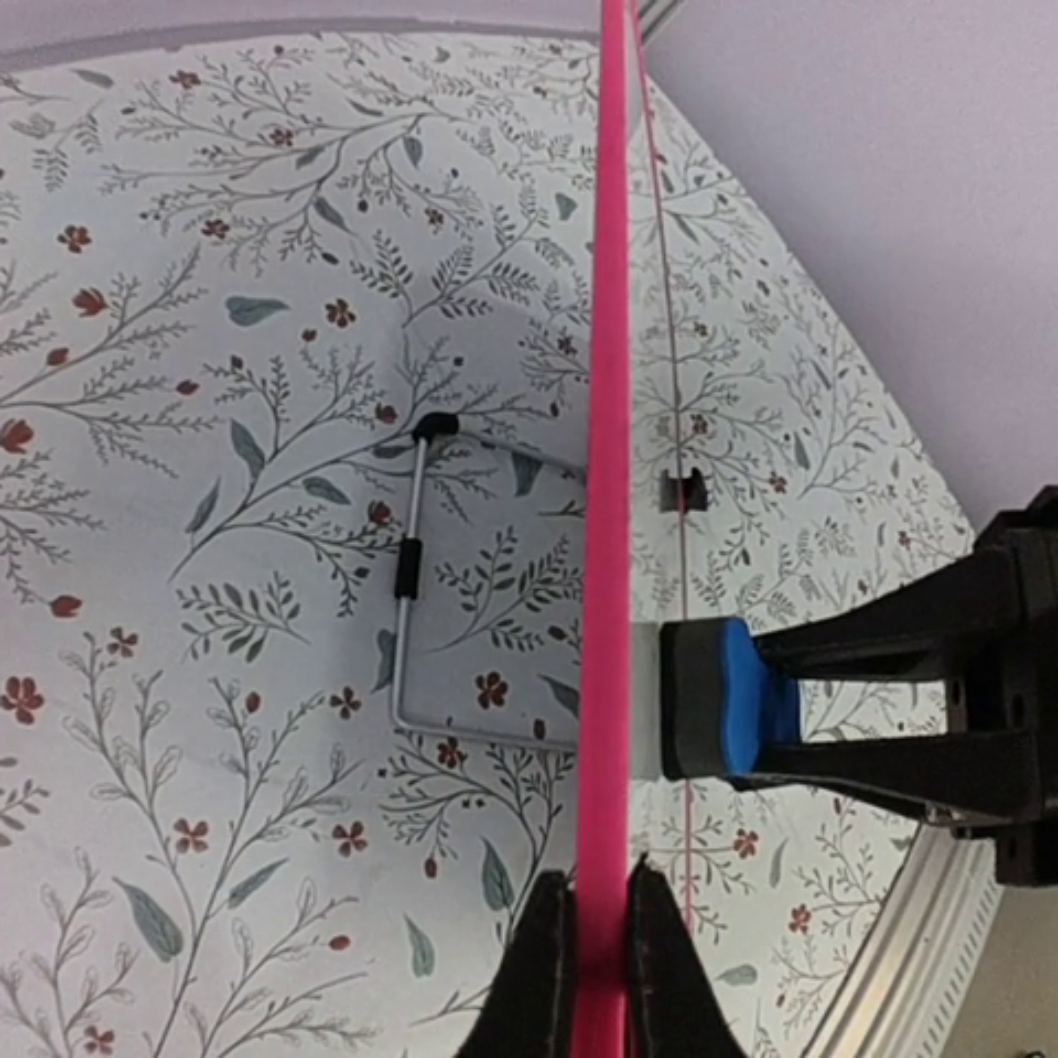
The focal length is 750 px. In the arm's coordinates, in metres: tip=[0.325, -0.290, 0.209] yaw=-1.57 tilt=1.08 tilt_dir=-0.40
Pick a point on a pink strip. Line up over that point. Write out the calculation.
Pink strip: pixel (600, 880)
Going straight down, the gripper lands at: (275, 875)
Error right in the image ≈ -0.008 m (measured parallel to the ground, though from here the point appears right of the landing spot)
Error up in the image ≈ 0.002 m
Image right, in the arm's axes = (cos(yaw), sin(yaw)) = (cos(-1.57), sin(-1.57)) = (0.001, -1.000)
Image up, in the arm's axes = (-sin(yaw), cos(yaw)) = (1.000, 0.001)
Move = error right × image right + error up × image up = -0.008 × (0.001, -1.000) + 0.002 × (1.000, 0.001) = (0.002, 0.008) m
Goal = tip + move = (0.325, -0.290) + (0.002, 0.008) = (0.327, -0.282) m
Distance to move = √(0.002² + 0.008²) = 0.008 m
Already lined up (within 0.02 m)? 0.008 < 0.02, so yes
